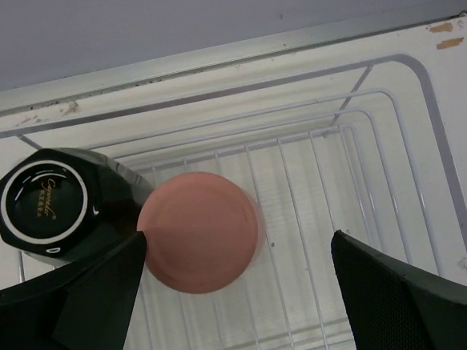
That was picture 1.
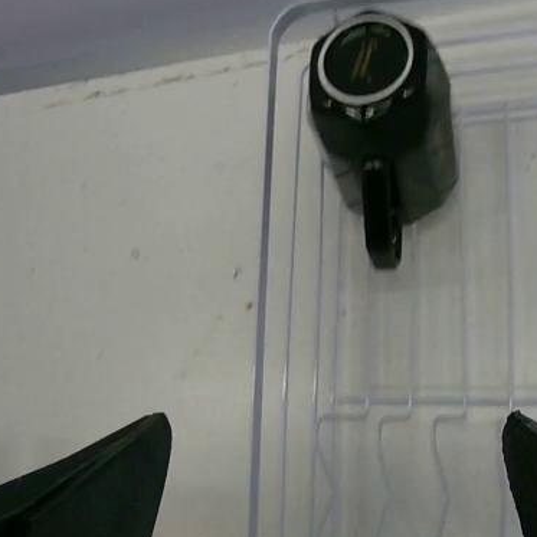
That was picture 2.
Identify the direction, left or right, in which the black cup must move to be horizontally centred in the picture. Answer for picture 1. right
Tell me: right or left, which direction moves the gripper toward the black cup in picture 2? right
